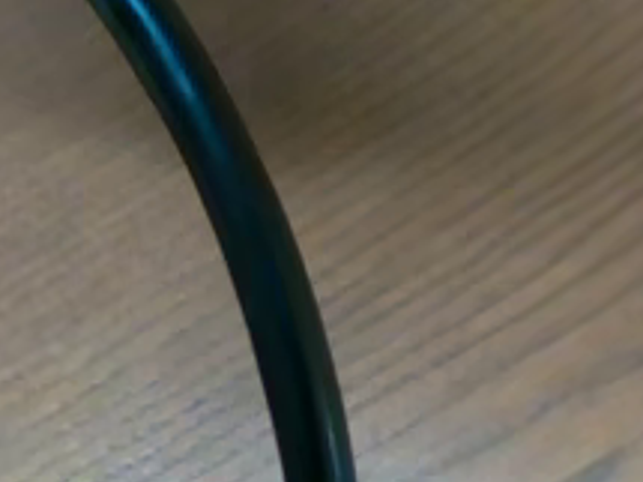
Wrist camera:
Operator: Depth of the surface at 515,477 from the viewer in cm?
Robot: 23.1 centimetres
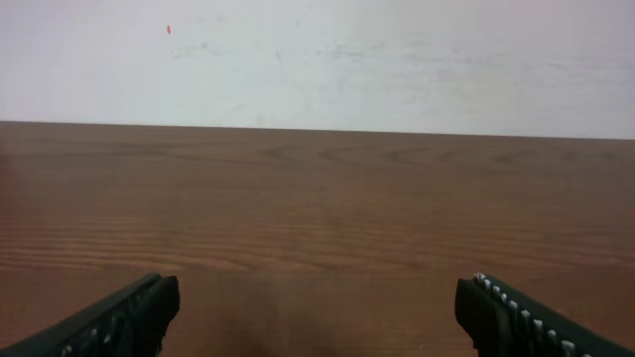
Operator: Depth of the surface at 236,236 from the viewer in cm?
Robot: 35.2 centimetres
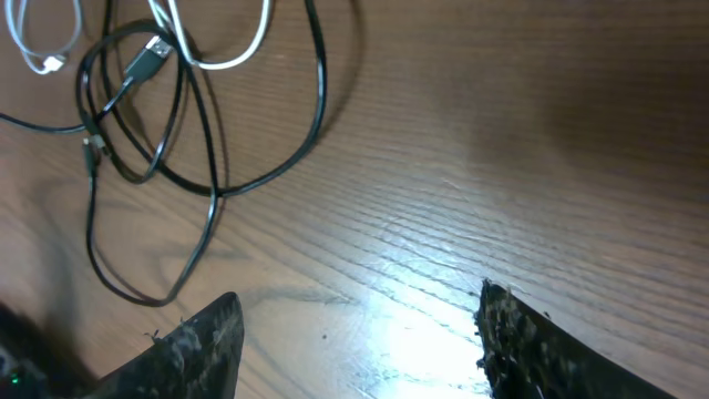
Operator: Depth of the surface at 366,208 from the viewer in cm?
Robot: 19.0 centimetres
